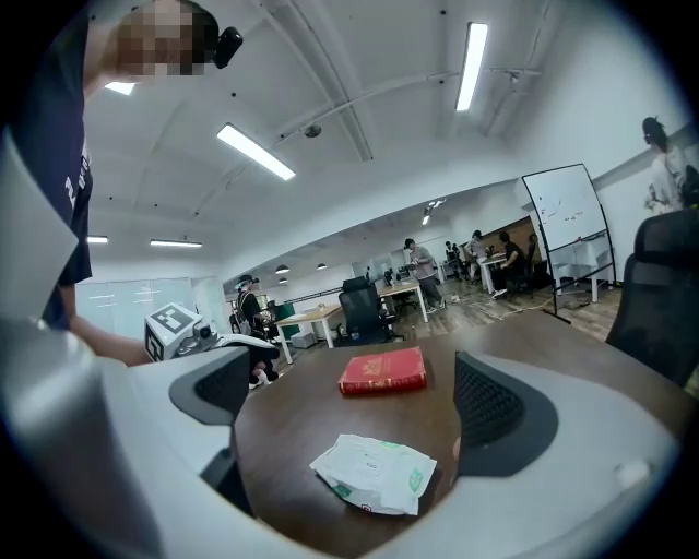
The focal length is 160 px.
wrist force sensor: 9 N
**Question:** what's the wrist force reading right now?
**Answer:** 9 N

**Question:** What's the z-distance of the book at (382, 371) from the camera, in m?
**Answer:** 0.50

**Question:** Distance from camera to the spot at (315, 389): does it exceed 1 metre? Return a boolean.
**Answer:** False

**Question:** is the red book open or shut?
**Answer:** shut

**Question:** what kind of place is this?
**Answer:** It's an open office or lab space with desks, office chairs and several people around.

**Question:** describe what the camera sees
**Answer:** A gripper's two jaws over a dark table with a red book and a white and green packet, with people, desks and a whiteboard in the room behind.

